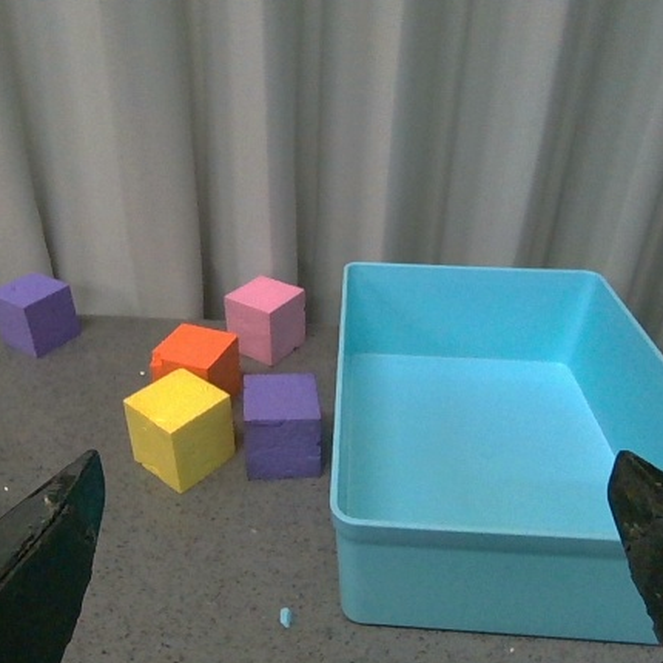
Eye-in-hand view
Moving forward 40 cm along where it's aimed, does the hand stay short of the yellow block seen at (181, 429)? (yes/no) no
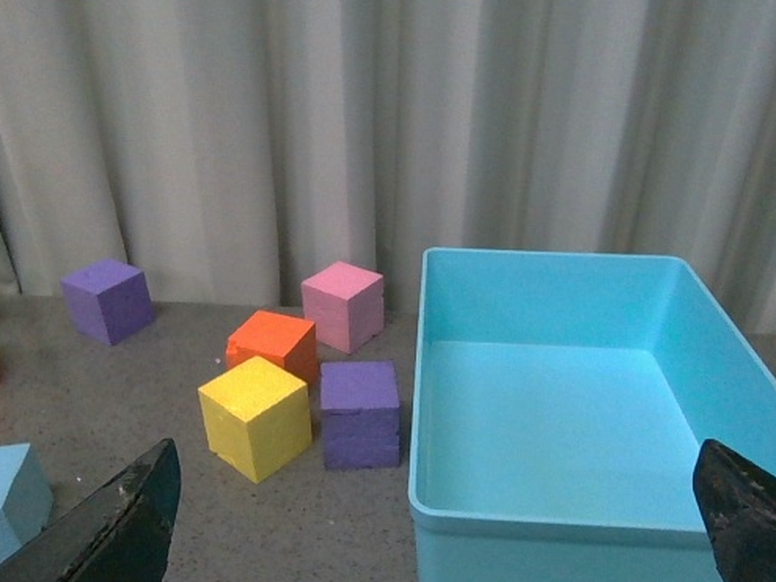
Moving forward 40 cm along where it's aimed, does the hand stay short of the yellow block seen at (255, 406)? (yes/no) no
